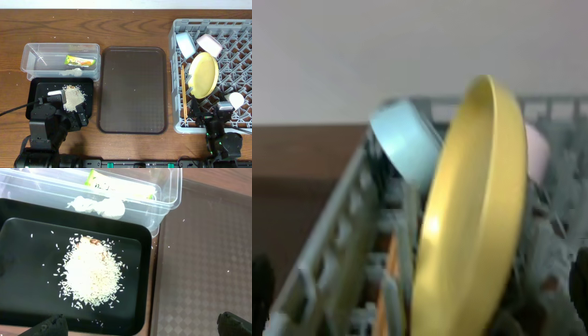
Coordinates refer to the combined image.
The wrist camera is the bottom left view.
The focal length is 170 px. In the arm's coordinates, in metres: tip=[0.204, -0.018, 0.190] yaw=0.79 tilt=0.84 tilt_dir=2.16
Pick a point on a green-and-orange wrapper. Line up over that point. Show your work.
Green-and-orange wrapper: pixel (101, 183)
Going straight down, the gripper lands at: (113, 324)
Error right in the picture ≈ -0.047 m
Error up in the picture ≈ 0.273 m
Picture right, in the arm's axes = (cos(yaw), sin(yaw)) = (cos(0.79), sin(0.79)) = (0.704, 0.710)
Picture up, in the arm's axes = (-sin(yaw), cos(yaw)) = (-0.710, 0.704)
Move = error right × picture right + error up × picture up = -0.047 × (0.704, 0.710) + 0.273 × (-0.710, 0.704) = (-0.227, 0.159) m
Goal = tip + move = (0.204, -0.018) + (-0.227, 0.159) = (-0.023, 0.141) m
Distance to move = √((-0.227)² + 0.159²) = 0.277 m
Lined up already (within 0.02 m)? 0.277 ≥ 0.02, so no
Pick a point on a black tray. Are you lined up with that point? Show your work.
Black tray: pixel (15, 272)
Going straight down, the gripper lands at: (113, 324)
Error right in the picture ≈ -0.164 m
Error up in the picture ≈ 0.076 m
Picture right, in the arm's axes = (cos(yaw), sin(yaw)) = (cos(0.79), sin(0.79)) = (0.704, 0.710)
Picture up, in the arm's axes = (-sin(yaw), cos(yaw)) = (-0.710, 0.704)
Move = error right × picture right + error up × picture up = -0.164 × (0.704, 0.710) + 0.076 × (-0.710, 0.704) = (-0.169, -0.063) m
Goal = tip + move = (0.204, -0.018) + (-0.169, -0.063) = (0.035, -0.081) m
Distance to move = √((-0.169)² + (-0.063)²) = 0.180 m
Lined up (within 0.02 m)? 0.180 ≥ 0.02, so no
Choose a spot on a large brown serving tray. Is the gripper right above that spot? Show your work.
Large brown serving tray: pixel (218, 261)
Going straight down, the gripper lands at: (113, 324)
Error right in the picture ≈ 0.211 m
Error up in the picture ≈ 0.128 m
Picture right, in the arm's axes = (cos(yaw), sin(yaw)) = (cos(0.79), sin(0.79)) = (0.704, 0.710)
Picture up, in the arm's axes = (-sin(yaw), cos(yaw)) = (-0.710, 0.704)
Move = error right × picture right + error up × picture up = 0.211 × (0.704, 0.710) + 0.128 × (-0.710, 0.704) = (0.058, 0.240) m
Goal = tip + move = (0.204, -0.018) + (0.058, 0.240) = (0.262, 0.222) m
Distance to move = √(0.058² + 0.240²) = 0.247 m
Lined up (within 0.02 m)? 0.247 ≥ 0.02, so no
